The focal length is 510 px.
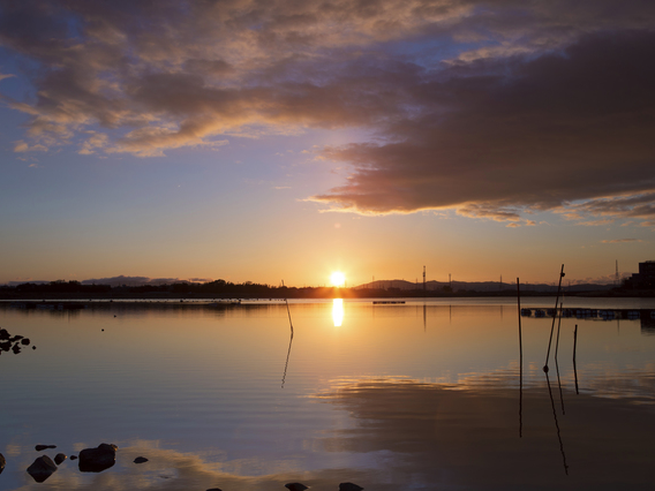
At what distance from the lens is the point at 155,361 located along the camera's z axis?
39177 mm

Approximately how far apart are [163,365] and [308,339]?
21.6 m

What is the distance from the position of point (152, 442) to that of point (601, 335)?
54.5 m

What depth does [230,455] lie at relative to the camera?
16256mm

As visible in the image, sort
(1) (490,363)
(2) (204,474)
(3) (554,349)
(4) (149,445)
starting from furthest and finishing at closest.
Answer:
(3) (554,349)
(1) (490,363)
(4) (149,445)
(2) (204,474)

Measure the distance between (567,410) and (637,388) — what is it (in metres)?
7.31

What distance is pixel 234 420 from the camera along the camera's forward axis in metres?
20.9

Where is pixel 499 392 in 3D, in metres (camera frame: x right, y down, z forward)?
(8.85, 7.57, 26.08)

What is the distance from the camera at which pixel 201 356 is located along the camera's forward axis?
41.2 meters

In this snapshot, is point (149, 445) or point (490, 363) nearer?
point (149, 445)

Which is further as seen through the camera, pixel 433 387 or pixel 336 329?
pixel 336 329

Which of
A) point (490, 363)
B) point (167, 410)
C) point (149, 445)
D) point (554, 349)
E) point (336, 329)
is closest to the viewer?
point (149, 445)

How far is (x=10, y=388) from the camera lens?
93.7ft

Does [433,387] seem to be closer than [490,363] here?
Yes

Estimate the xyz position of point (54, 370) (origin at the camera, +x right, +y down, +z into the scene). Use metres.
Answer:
(-18.45, 8.50, 35.11)

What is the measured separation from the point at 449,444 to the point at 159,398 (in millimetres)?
15125

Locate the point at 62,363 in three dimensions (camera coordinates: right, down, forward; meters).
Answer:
(-19.53, 8.77, 38.29)

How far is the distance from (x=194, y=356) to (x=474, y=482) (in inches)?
1235

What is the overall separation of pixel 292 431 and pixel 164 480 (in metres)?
5.67

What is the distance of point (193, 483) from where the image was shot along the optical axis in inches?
552

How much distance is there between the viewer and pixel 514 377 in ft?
101

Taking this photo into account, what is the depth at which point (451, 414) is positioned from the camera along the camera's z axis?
2115 cm

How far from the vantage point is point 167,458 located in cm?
1619
